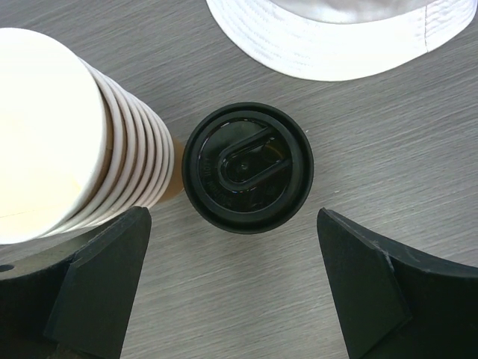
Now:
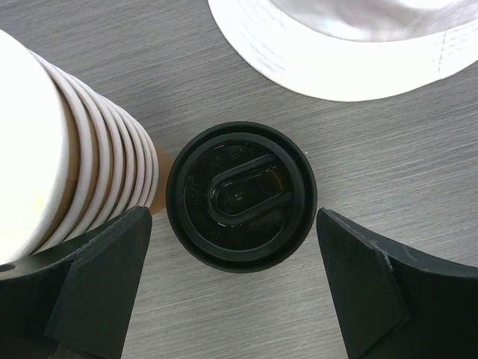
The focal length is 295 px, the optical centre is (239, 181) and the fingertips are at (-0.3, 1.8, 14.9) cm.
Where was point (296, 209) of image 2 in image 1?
[295, 174]
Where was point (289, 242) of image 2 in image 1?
[291, 202]
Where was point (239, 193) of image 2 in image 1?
[245, 163]
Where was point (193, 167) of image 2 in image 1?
[204, 145]
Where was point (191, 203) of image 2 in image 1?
[204, 175]
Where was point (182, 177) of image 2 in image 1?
[195, 154]
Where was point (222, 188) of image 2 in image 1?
[230, 160]
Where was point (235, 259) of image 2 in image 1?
[244, 219]
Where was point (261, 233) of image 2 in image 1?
[265, 196]
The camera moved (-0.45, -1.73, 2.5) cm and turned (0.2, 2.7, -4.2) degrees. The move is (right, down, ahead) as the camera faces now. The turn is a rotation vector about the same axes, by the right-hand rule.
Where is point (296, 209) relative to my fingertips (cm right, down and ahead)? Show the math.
Same point in image 1: (295, 174)
Lens distortion: small
With the camera's turn undone = (295, 174) rotated by (-0.2, -2.7, 4.2) degrees = (281, 179)
Disparity in y = 179 - 209 = -30 px
Pixels from centre = 179 - 181 = -2 px
Depth = (focal length · move down - pixels from centre · move ahead) / disparity = (295 · (-1.73) - (-2) · 2.5) / (-30) = (-510.35 - (-5)) / (-30) = -505.35 / (-30) = 16.8 cm
Right of the camera = (x - centre x) · depth / focal length = (296 - 239) · 16.8 / 295 = 3.2 cm
Down from the camera = (y - centre y) · depth / focal length = (209 - 181) · 16.8 / 295 = 1.6 cm
Offset = (right, down, depth) - fingertips = (3.2, 1.6, 16.8) - (-0.3, 1.8, 14.9) = (3.5, -0.2, 1.9) cm
Is that point where the fingertips would close? maybe
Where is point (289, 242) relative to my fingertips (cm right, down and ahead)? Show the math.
Same point in image 1: (291, 202)
Lens distortion: small
With the camera's turn undone = (291, 202) rotated by (-0.2, -2.7, 4.2) degrees = (275, 206)
Disparity in y = 206 - 242 = -36 px
Pixels from centre = 206 - 181 = 25 px
Depth = (focal length · move down - pixels from centre · move ahead) / disparity = (295 · (-1.73) - 25 · 2.5) / (-36) = (-510.35 - 62.5) / (-36) = -572.85 / (-36) = 15.9 cm
Right of the camera = (x - centre x) · depth / focal length = (289 - 239) · 15.9 / 295 = 2.7 cm
Down from the camera = (y - centre y) · depth / focal length = (242 - 181) · 15.9 / 295 = 3.3 cm
Offset = (right, down, depth) - fingertips = (2.7, 3.3, 15.9) - (-0.3, 1.8, 14.9) = (3.0, 1.5, 1.0) cm
Is that point where the fingertips would close? maybe
